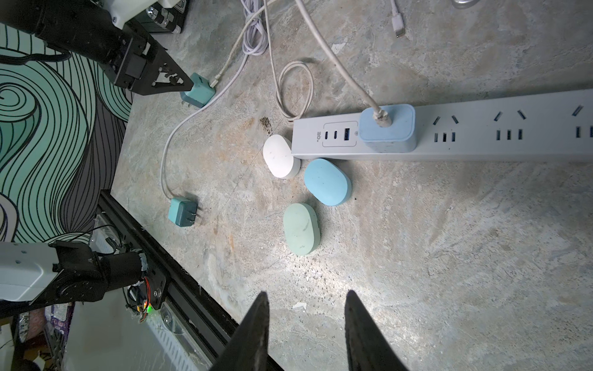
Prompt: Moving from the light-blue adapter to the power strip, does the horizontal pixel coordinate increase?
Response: yes

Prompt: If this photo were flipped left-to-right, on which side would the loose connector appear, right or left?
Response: left

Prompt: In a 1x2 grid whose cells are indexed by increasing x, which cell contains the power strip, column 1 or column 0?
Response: column 1

